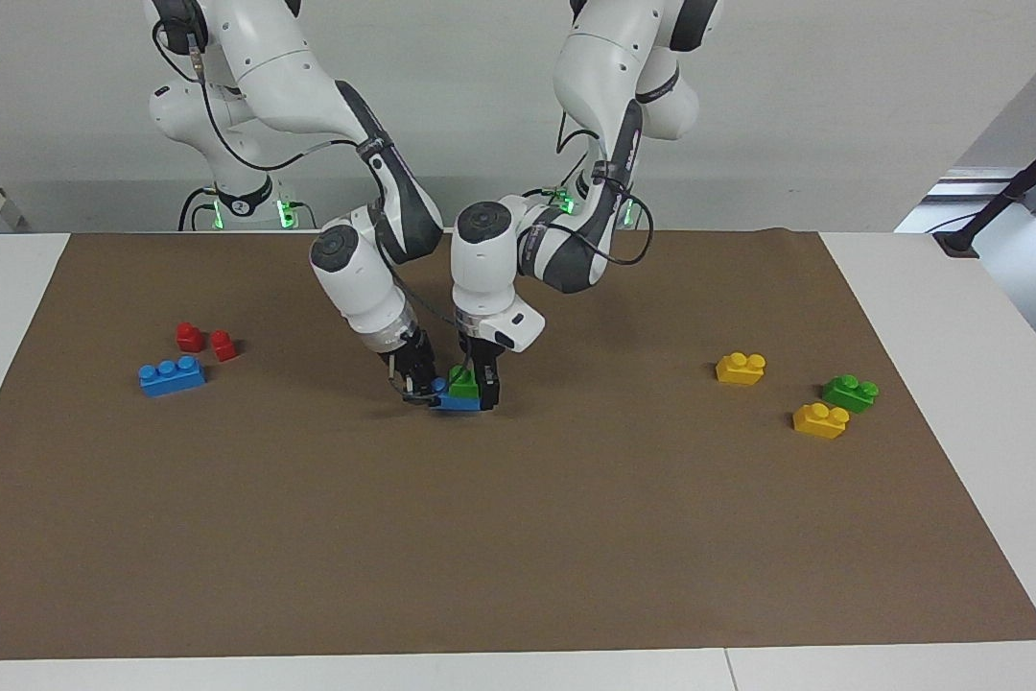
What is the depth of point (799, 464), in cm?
95.2
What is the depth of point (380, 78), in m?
1.627
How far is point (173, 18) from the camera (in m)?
0.765
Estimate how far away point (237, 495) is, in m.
0.904
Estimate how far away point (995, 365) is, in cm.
108.3
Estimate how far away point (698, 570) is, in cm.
84.7
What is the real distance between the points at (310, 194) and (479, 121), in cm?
60.0
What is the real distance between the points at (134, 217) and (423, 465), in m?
1.562
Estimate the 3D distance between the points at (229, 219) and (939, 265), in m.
1.522
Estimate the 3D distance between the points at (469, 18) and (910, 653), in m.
1.538
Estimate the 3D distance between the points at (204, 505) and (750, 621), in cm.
80.1
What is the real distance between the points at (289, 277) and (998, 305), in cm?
140.7
